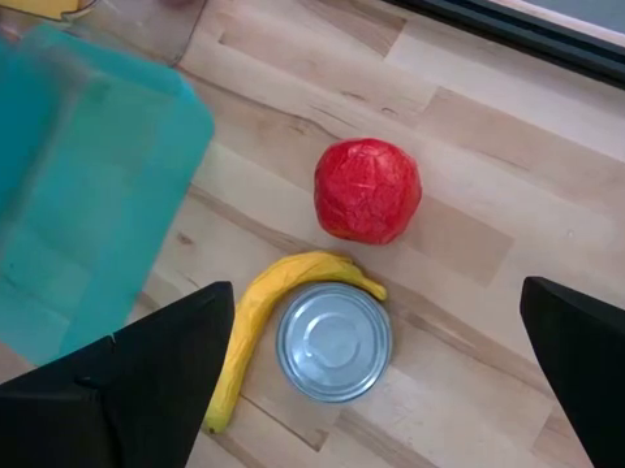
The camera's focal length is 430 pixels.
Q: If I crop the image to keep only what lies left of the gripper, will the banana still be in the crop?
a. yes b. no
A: a
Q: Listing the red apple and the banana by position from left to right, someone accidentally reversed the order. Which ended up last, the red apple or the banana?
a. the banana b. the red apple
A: a
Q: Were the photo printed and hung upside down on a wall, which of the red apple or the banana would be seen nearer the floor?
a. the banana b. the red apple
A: b
